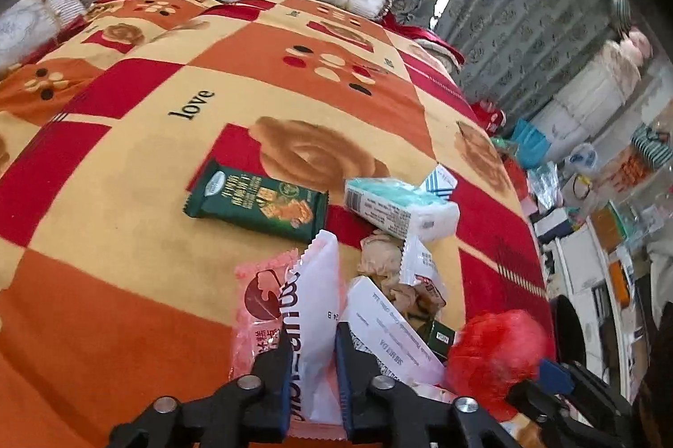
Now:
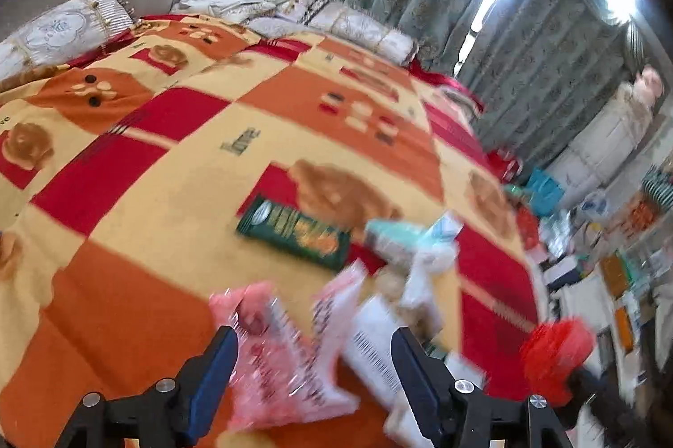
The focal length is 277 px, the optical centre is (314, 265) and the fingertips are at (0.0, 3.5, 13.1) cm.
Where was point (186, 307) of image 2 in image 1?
[134, 311]
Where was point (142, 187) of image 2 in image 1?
[81, 175]
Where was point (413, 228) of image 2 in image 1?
[402, 186]
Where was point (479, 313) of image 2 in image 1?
[486, 279]
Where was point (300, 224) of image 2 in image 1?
[264, 190]
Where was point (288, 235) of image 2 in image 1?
[250, 205]
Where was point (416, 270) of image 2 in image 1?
[412, 236]
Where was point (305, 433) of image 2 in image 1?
out of view
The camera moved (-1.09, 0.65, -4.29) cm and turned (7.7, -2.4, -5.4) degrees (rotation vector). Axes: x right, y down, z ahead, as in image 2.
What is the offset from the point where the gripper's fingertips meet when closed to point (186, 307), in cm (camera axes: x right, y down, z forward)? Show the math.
Same point in image 1: (134, 311)
Lens distortion: too large to triangulate
Depth by eye ≈ 17.2 cm
Right of the camera ≈ -8.7 cm
Down from the camera ≈ 2.8 cm
From the fingertips = (right, down, depth) - fingertips = (-8.7, 2.8, 17.2) - (0.0, 3.5, 13.1) = (-8.7, -0.7, 4.1) cm
Is that point where the fingertips would close? no
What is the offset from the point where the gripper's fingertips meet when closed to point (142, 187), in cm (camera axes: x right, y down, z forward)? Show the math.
Same point in image 1: (81, 175)
Lens distortion: too large to triangulate
Depth by eye ≈ 20.3 cm
Right of the camera ≈ -15.1 cm
Down from the camera ≈ -6.9 cm
From the fingertips = (right, down, depth) - fingertips = (-15.1, -6.9, 20.3) - (0.0, 3.5, 13.1) = (-15.1, -10.4, 7.2) cm
Is that point where the fingertips would close? no
